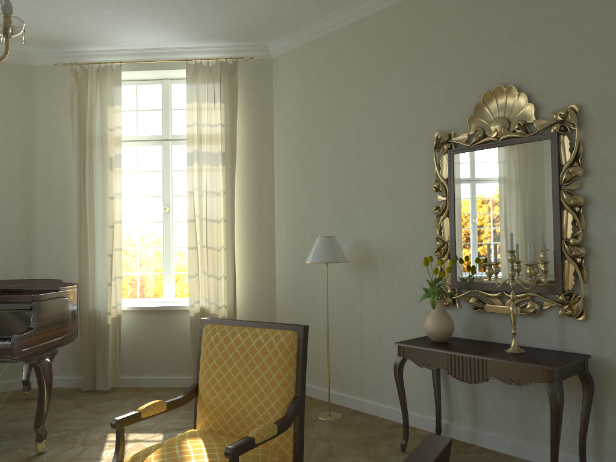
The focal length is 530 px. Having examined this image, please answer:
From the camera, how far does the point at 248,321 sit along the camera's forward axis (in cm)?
272

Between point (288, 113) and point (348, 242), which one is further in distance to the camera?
point (288, 113)

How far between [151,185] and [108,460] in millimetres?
3188

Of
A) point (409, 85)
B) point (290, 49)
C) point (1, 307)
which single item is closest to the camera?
point (1, 307)

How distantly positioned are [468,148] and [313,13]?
205 centimetres

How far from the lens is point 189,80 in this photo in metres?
5.58

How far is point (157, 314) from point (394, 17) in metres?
3.76

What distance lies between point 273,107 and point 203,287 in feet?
6.72

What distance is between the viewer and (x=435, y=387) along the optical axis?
405 centimetres

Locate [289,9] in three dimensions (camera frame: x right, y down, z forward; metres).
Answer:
(-0.17, -1.99, 4.81)

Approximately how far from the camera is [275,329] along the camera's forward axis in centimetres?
260

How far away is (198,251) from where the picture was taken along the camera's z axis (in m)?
5.62

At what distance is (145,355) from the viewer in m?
5.69

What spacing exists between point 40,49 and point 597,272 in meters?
5.63

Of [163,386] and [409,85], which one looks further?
[163,386]

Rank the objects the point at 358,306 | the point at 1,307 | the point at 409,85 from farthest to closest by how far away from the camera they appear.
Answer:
the point at 358,306, the point at 409,85, the point at 1,307

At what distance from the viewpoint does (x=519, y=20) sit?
12.1ft

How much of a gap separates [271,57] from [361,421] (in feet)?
12.4

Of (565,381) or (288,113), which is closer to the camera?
(565,381)

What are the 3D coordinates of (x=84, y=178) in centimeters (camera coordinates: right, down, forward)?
(-235, -55, 560)

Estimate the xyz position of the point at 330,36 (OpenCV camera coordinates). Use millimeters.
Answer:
(214, -1847, 5064)

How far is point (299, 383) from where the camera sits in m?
2.49

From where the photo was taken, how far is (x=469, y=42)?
3.97 metres
